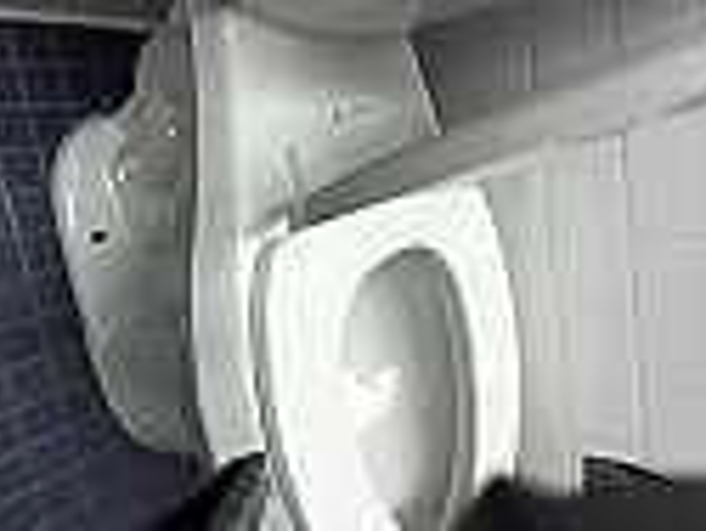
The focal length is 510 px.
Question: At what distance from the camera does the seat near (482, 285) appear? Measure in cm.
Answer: 56.6 cm

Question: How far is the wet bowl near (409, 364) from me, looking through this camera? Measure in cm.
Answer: 61.0 cm

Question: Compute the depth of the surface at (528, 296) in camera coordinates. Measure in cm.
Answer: 61.1 cm

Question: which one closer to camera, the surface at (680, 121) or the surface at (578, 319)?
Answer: the surface at (680, 121)

